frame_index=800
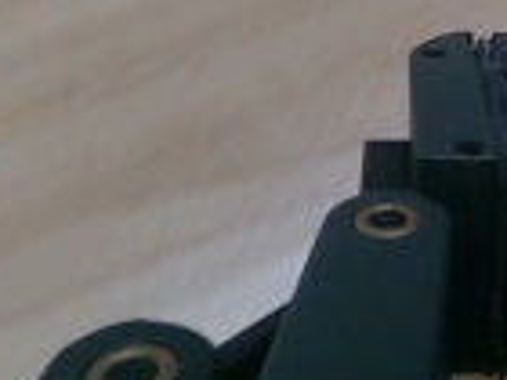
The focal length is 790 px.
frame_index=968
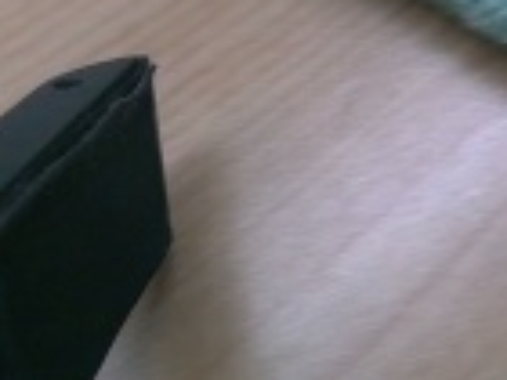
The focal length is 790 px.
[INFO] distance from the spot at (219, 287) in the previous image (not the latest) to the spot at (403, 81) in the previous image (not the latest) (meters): 0.053
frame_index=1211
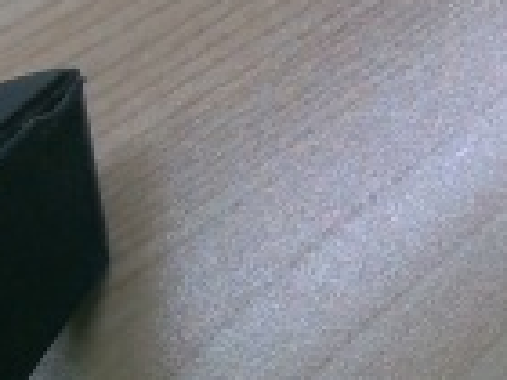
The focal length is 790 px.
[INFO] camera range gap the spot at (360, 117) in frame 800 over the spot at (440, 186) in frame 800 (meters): 0.066
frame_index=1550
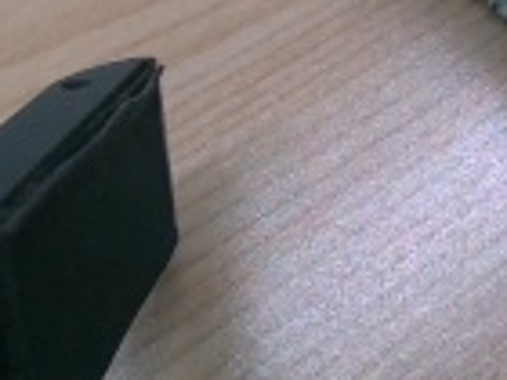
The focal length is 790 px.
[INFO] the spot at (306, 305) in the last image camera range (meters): 0.105
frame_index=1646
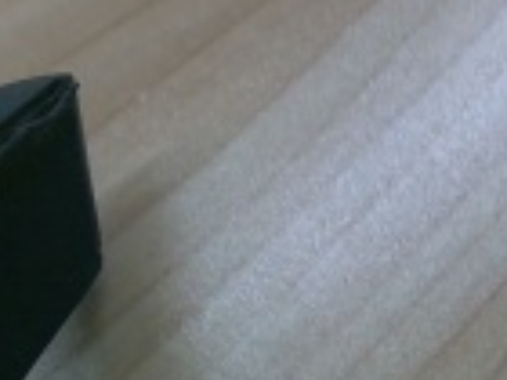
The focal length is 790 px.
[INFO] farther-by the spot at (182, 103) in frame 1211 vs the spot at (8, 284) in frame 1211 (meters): 0.031
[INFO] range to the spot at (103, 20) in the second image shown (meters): 0.123
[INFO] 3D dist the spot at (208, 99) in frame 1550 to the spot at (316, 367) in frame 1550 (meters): 0.042
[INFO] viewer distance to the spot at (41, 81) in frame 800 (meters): 0.161
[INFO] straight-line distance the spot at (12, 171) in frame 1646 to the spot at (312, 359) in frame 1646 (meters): 0.041
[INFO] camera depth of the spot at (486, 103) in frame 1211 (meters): 0.101
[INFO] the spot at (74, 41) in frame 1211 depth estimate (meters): 0.114
